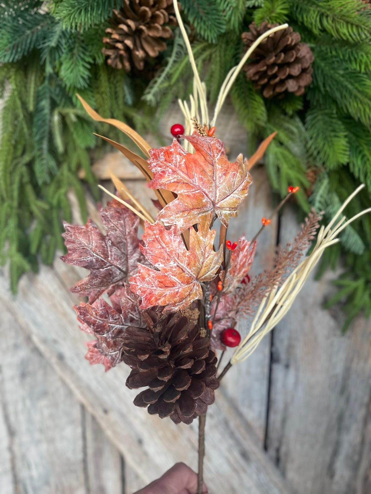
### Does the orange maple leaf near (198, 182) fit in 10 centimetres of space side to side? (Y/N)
Y.

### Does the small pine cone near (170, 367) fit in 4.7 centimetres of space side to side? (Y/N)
N.

